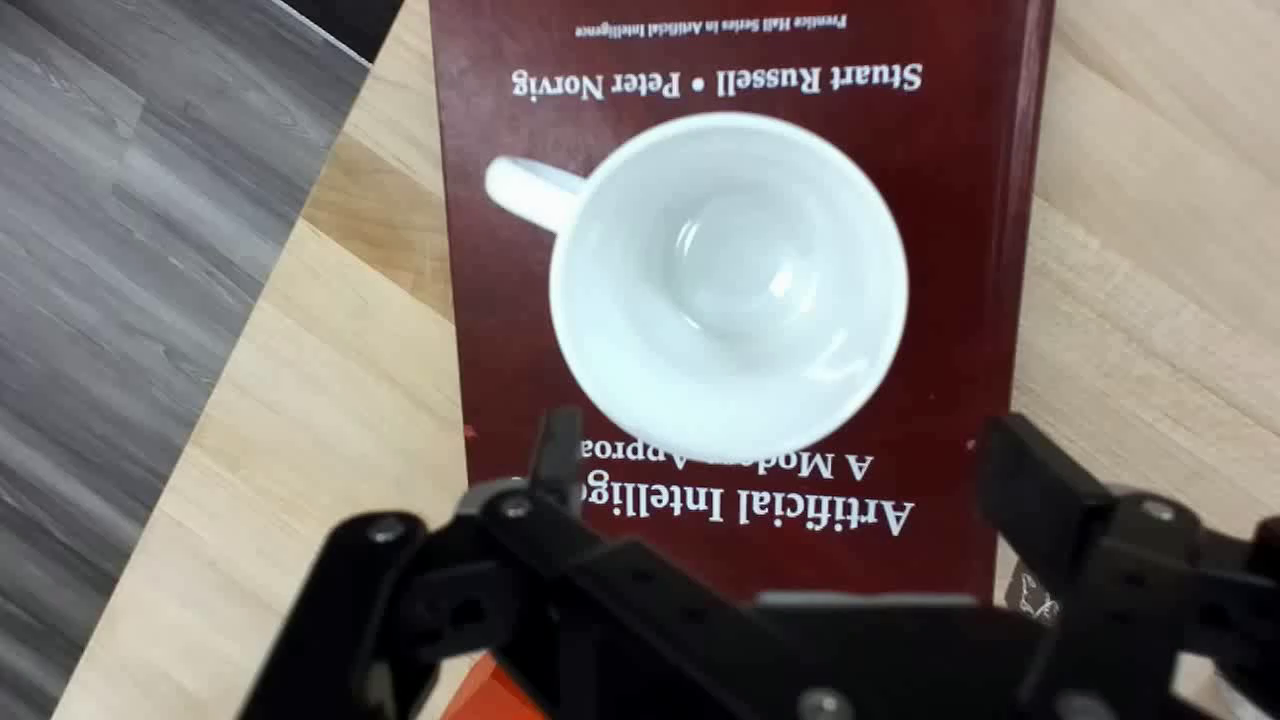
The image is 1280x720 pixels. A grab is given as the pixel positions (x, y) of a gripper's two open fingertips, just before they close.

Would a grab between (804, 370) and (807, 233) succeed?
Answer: No

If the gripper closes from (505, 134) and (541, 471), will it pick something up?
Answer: No

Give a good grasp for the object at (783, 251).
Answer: [[559, 191], [926, 340]]

